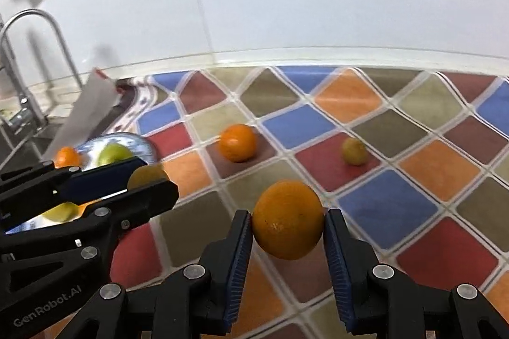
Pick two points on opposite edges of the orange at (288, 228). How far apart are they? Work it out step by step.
Real size ≈ 3.5 cm
Endpoints: (288, 179), (288, 260)
Size in pixels = 260 − 179 = 81 px
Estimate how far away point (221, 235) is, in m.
0.236
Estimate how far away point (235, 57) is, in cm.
41.0
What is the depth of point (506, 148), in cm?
26.3
